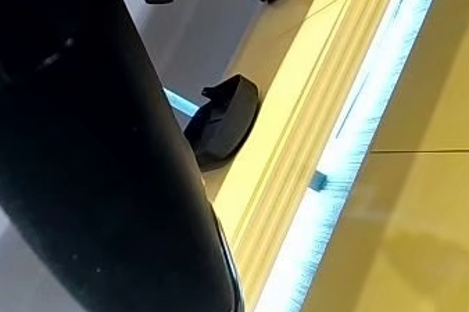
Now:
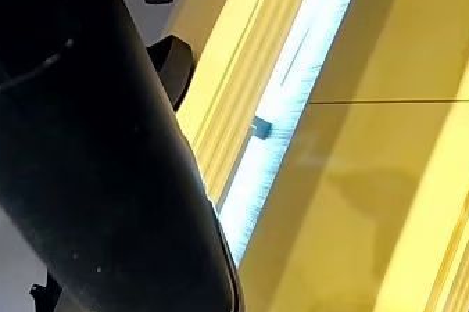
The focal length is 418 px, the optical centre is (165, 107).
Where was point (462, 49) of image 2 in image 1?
out of view
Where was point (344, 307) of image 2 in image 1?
out of view
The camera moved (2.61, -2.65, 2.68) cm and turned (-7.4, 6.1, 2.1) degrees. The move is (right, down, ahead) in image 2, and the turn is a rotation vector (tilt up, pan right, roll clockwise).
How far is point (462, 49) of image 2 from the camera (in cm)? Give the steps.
In image 1: out of view, so can't triangulate
Estimated depth ≈ 65.6 cm
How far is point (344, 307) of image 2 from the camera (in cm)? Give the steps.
In image 1: out of view, so can't triangulate
Estimated depth ≈ 63.3 cm
